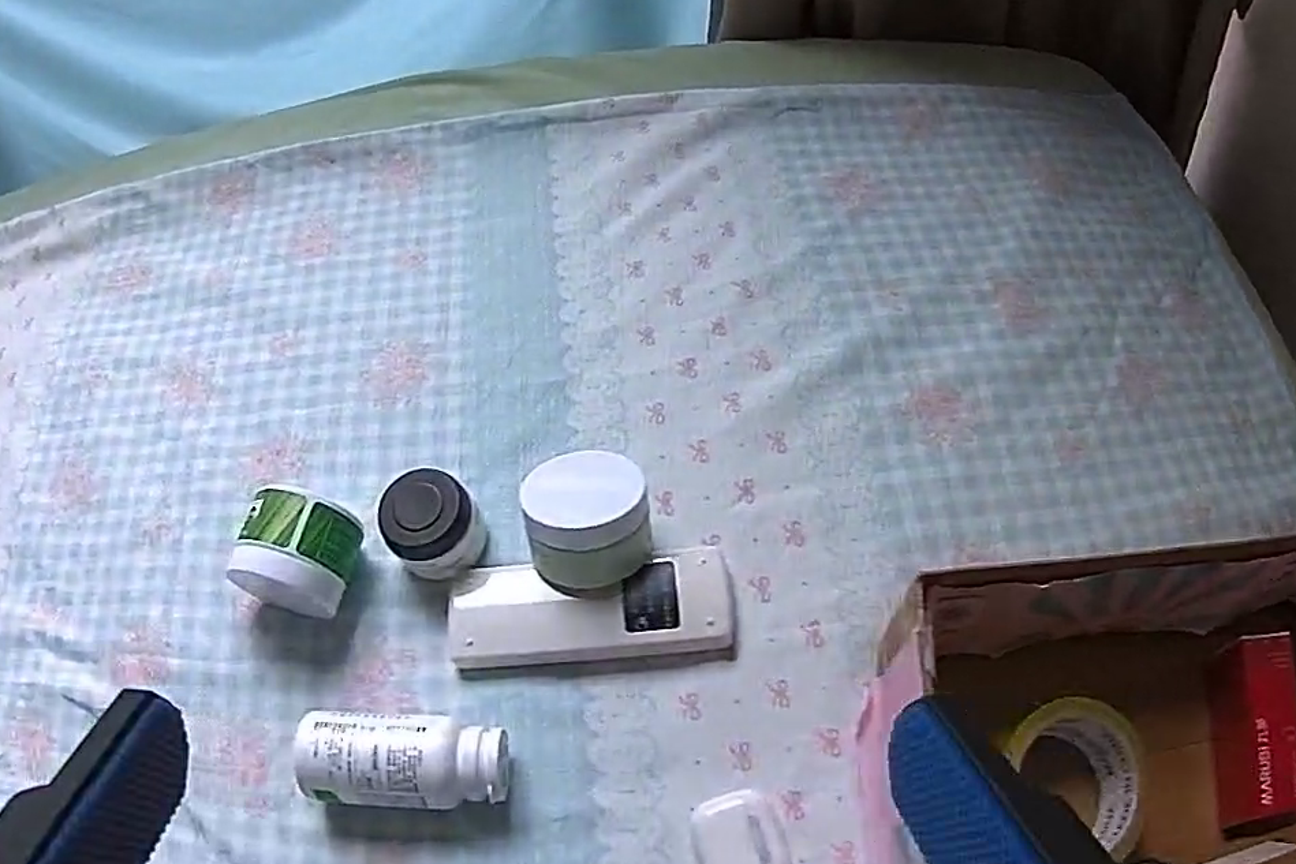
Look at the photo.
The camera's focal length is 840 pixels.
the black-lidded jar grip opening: 53mm.
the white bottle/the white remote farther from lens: The white remote.
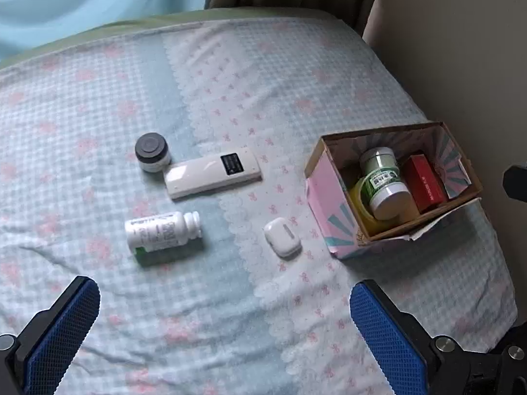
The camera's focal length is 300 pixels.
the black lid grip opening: 52mm.
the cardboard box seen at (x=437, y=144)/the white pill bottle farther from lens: The cardboard box.
